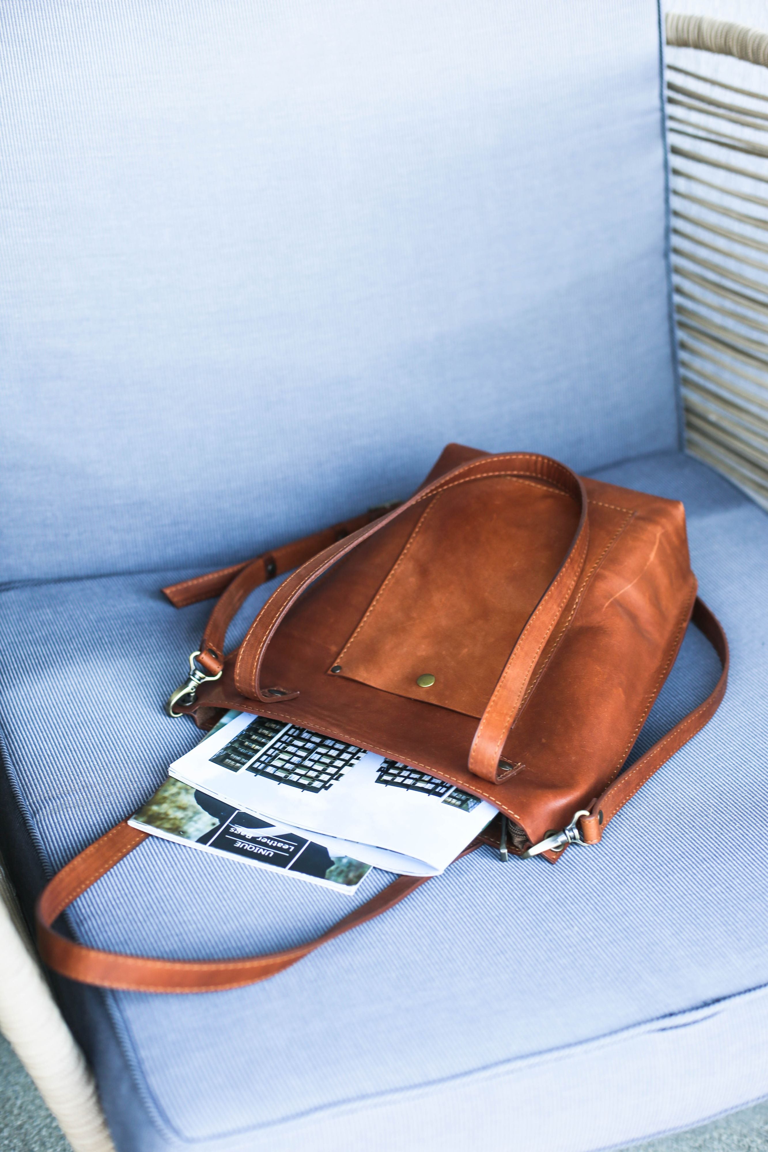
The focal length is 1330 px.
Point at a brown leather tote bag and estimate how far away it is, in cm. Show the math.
Location: (449, 666)
Endpoints: (38, 906), (684, 532)
Size in the image = √((684 − 38)² + (906 − 532)²) = 746 px
Physical size ≈ 65.3 cm
Distance from the camera = focal length × physical size / size in the image = 1330 × 65.3 / 746 = 116.4 cm
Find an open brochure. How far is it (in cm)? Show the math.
Location: (336, 792)
Endpoints: (195, 748), (474, 835)
Size in the image = √((474 − 195)² + (835 − 748)²) = 292 px
Physical size ≈ 23.5 cm
Distance from the camera = focal length × physical size / size in the image = 1330 × 23.5 / 292 = 107.0 cm
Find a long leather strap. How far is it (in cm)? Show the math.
Location: (278, 962)
Endpoints: (53, 968), (722, 697)
Size in the image = √((722 − 53)² + (968 − 697)²) = 722 px
Physical size ≈ 53.0 cm
Distance from the camera = focal length × physical size / size in the image = 1330 × 53.0 / 722 = 97.6 cm
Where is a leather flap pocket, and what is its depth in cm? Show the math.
Location: (463, 591)
Endpoints: (387, 690), (543, 483)
Size in the image = √((543 − 387)² + (690 − 483)²) = 259 px
Physical size ≈ 23.4 cm
Distance from the camera = focal length × physical size / size in the image = 1330 × 23.4 / 259 = 120.2 cm
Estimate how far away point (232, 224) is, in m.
1.328
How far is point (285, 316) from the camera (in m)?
1.372
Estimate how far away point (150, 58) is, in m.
1.263
